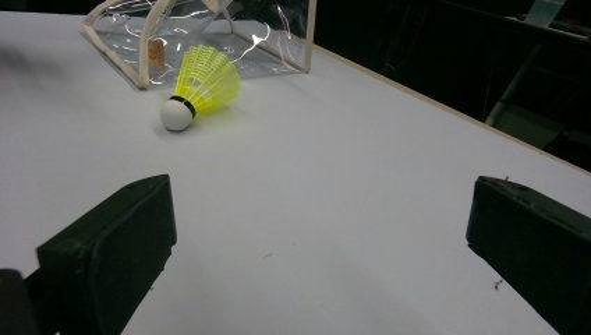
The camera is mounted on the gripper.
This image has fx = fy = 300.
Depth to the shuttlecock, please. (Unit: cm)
Around 27.4 centimetres.
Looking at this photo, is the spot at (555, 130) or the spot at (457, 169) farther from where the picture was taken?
The spot at (555, 130).
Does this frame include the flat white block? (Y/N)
N.
